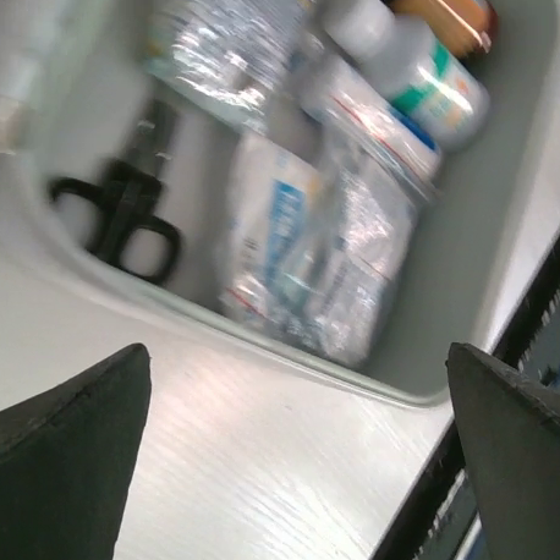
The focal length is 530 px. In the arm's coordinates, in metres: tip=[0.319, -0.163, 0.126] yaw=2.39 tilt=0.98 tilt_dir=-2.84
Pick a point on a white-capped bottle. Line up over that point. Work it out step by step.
White-capped bottle: at (411, 70)
Spot straight below the gripper: (228, 336)
Error right in the picture ≈ 0.127 m
Error up in the picture ≈ 0.124 m
Picture right, in the arm's axes = (cos(yaw), sin(yaw)) = (cos(2.39), sin(2.39)) = (-0.731, 0.683)
Picture up, in the arm's axes = (-sin(yaw), cos(yaw)) = (-0.683, -0.731)
Move = error right × picture right + error up × picture up = 0.127 × (-0.731, 0.683) + 0.124 × (-0.683, -0.731) = (-0.178, -0.004) m
Target = tip + move = (0.319, -0.163) + (-0.178, -0.004) = (0.141, -0.167) m
Distance to move = √((-0.178)² + (-0.004)²) = 0.178 m
Lined up before moving (within 0.02 m)? 0.178 ≥ 0.02, so no
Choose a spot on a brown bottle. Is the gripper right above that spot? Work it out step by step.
Brown bottle: at (459, 32)
Spot straight below the gripper: (228, 336)
Error right in the picture ≈ 0.163 m
Error up in the picture ≈ 0.151 m
Picture right, in the arm's axes = (cos(yaw), sin(yaw)) = (cos(2.39), sin(2.39)) = (-0.731, 0.683)
Picture up, in the arm's axes = (-sin(yaw), cos(yaw)) = (-0.683, -0.731)
Move = error right × picture right + error up × picture up = 0.163 × (-0.731, 0.683) + 0.151 × (-0.683, -0.731) = (-0.222, 0.001) m
Target = tip + move = (0.319, -0.163) + (-0.222, 0.001) = (0.097, -0.162) m
Distance to move = √((-0.222)² + 0.001²) = 0.222 m
Lined up (within 0.02 m)? 0.222 ≥ 0.02, so no
